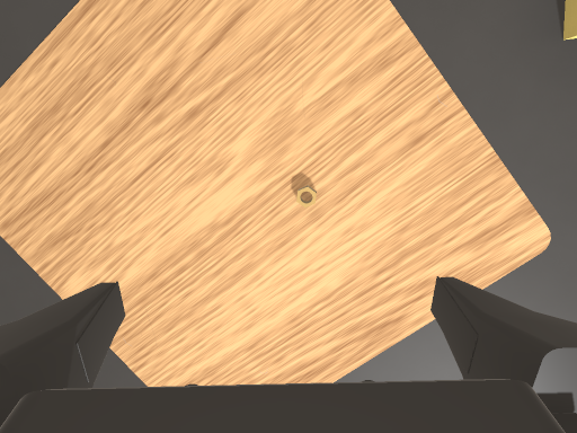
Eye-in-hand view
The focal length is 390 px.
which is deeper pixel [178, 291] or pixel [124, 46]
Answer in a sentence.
Between pixel [178, 291] and pixel [124, 46], the more distant from the lens is pixel [178, 291].
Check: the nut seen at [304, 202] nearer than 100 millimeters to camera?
no
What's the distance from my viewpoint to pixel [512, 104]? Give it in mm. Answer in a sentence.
The camera is separated from pixel [512, 104] by 244 millimeters.
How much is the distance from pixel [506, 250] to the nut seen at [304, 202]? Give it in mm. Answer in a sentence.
The distance of pixel [506, 250] from the nut seen at [304, 202] is about 144 millimeters.
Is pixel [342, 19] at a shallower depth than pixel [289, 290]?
yes
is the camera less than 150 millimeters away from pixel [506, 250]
no
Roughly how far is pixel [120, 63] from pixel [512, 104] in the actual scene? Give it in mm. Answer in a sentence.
A string stretched from pixel [120, 63] to pixel [512, 104] would measure 257 millimeters.
